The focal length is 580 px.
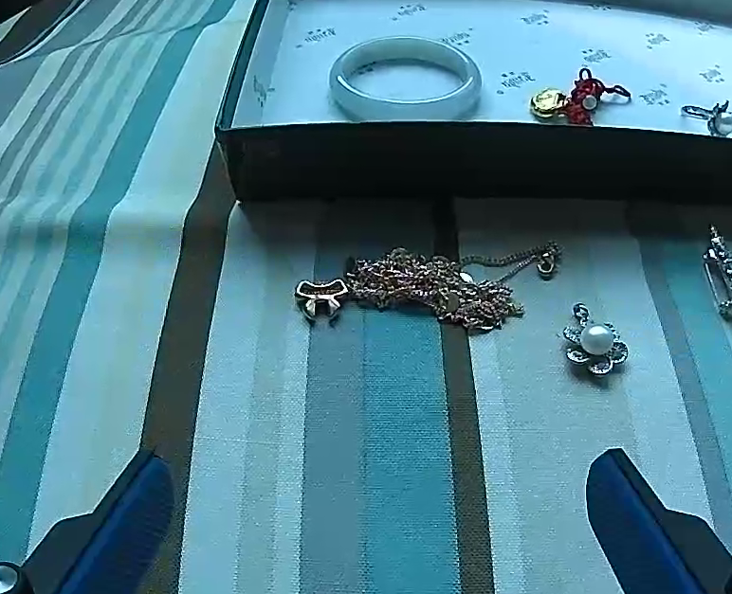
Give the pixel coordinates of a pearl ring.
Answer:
[714, 117]

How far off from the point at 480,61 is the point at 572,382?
0.181 m

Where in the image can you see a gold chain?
[430, 286]

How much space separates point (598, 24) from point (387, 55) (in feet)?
0.463

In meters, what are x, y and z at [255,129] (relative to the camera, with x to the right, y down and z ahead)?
(-0.037, -0.057, 0.190)

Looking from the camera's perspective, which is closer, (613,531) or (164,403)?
(613,531)

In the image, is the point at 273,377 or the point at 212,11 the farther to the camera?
the point at 212,11

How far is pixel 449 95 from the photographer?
0.237 metres

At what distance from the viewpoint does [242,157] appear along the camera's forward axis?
199 millimetres

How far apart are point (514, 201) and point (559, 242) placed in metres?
0.025

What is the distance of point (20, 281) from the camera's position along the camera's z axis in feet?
0.657

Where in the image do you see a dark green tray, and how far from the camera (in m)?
[572, 168], 0.201 m

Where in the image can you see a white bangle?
(406, 78)

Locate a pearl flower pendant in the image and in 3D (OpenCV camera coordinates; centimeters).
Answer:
(595, 343), at (7.0, 1.4, 16.9)

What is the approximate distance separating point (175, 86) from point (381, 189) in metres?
0.140

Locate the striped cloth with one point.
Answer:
(3,357)

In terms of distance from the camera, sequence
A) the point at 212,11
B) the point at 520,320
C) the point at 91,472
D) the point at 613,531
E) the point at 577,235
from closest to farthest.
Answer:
1. the point at 613,531
2. the point at 91,472
3. the point at 520,320
4. the point at 577,235
5. the point at 212,11

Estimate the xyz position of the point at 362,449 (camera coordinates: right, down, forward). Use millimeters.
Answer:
(-1, 42, 159)

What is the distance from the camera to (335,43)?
0.290 meters

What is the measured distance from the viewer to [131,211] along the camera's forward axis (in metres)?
0.217

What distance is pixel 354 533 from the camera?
0.144 m

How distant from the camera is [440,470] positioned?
6.07 inches

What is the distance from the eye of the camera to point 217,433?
16.3cm
